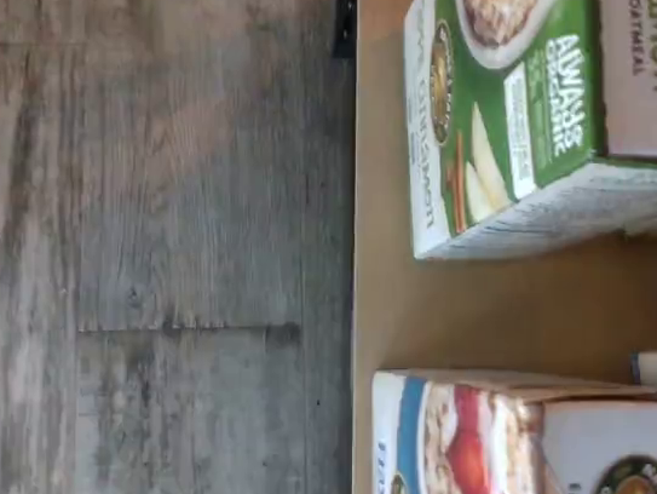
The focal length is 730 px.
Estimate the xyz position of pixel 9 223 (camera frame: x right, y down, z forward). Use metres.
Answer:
(-0.191, -0.014, 0.444)

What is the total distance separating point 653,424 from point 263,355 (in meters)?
0.297

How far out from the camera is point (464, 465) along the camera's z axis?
208 mm

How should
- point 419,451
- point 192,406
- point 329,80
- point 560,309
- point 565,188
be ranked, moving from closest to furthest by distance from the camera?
point 565,188 < point 419,451 < point 560,309 < point 192,406 < point 329,80

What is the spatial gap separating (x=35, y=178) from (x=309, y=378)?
0.671ft

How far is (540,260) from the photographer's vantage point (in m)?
0.374

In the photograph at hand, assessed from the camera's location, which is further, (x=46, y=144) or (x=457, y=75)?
(x=46, y=144)

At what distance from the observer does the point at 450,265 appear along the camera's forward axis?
370mm

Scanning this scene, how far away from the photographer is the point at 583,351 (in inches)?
14.49

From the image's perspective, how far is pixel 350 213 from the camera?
17.91 inches

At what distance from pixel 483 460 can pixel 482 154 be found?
4.10 inches

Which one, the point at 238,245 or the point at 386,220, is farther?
the point at 238,245

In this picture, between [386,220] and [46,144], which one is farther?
[46,144]

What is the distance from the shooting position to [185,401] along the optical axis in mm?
432

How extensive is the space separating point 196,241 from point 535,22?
288 mm

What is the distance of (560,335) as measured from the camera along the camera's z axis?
0.369m

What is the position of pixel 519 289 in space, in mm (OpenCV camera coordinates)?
(98, 22, 371)

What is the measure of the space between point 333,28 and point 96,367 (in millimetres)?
256

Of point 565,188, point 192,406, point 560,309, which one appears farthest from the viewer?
point 192,406

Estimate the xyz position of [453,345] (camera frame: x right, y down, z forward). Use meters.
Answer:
(0.063, 0.050, 0.365)

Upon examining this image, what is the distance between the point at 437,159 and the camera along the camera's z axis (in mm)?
304

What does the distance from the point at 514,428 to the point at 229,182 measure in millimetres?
315

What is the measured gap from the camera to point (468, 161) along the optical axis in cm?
26.1
